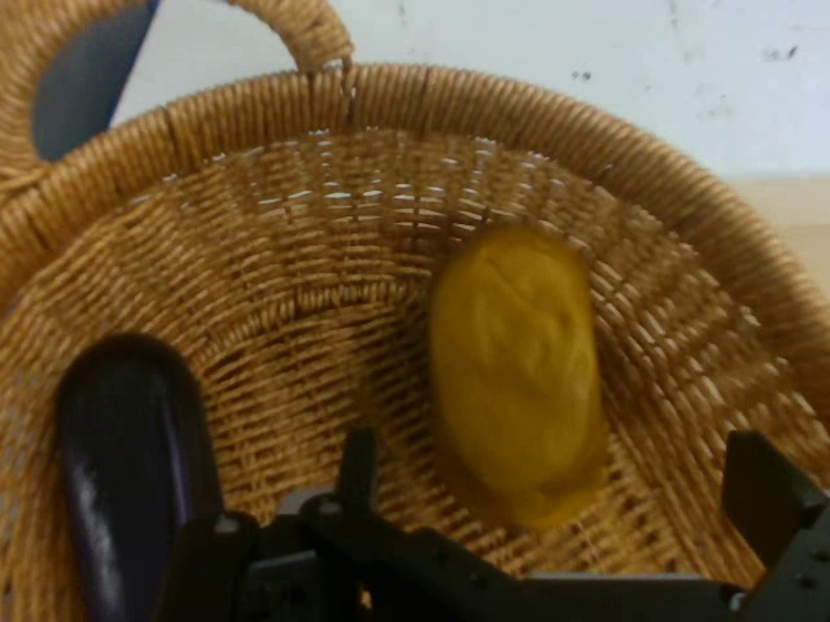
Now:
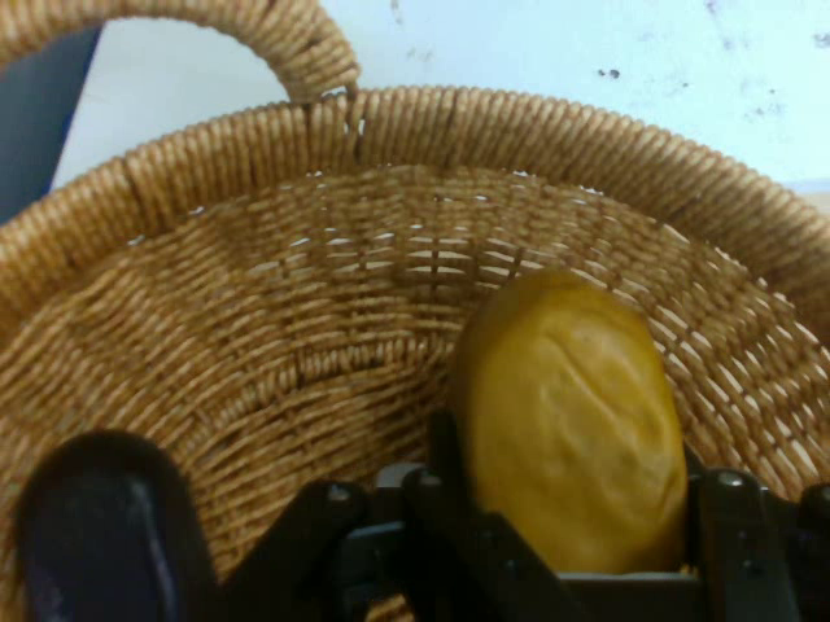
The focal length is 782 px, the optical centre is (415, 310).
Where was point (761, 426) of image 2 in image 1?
[678, 364]
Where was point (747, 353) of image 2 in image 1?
[666, 299]
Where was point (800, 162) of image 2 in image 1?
[743, 158]
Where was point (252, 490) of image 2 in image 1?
[251, 399]
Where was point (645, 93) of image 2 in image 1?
[611, 93]
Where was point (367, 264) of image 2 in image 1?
[359, 217]
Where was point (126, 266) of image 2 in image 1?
[160, 198]
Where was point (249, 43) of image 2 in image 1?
[267, 20]
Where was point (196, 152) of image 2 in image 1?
[222, 106]
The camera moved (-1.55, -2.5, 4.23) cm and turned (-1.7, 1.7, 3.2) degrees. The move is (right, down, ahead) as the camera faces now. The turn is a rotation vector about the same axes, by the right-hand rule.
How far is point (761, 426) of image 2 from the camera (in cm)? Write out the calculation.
Match in image 1: (678, 364)
Lens distortion: small
Without the rotation = (678, 364) rotated by (1.7, -1.7, -3.2) degrees = (654, 326)
Parallax in x = 654 − 761 = -107 px
Pixels from centre = 654 − 415 = 239 px
Depth = (focal length × move right − pixels from centre × move ahead) / parallax = (782 × (-1.55) − 239 × 4.23) / (-107) = (-1212.1 − 1010.97) / (-107) = -2223.07 / (-107) = 20.8 cm
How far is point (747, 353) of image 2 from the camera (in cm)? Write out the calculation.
Match in image 1: (666, 299)
Lens distortion: small
Without the rotation = (666, 299) rotated by (1.7, -1.7, -3.2) degrees = (639, 263)
Parallax in x = 639 − 747 = -108 px
Pixels from centre = 639 − 415 = 224 px
Depth = (focal length × move right − pixels from centre × move ahead) / parallax = (782 × (-1.55) − 224 × 4.23) / (-108) = (-1212.1 − 947.52) / (-108) = -2159.62 / (-108) = 20.0 cm
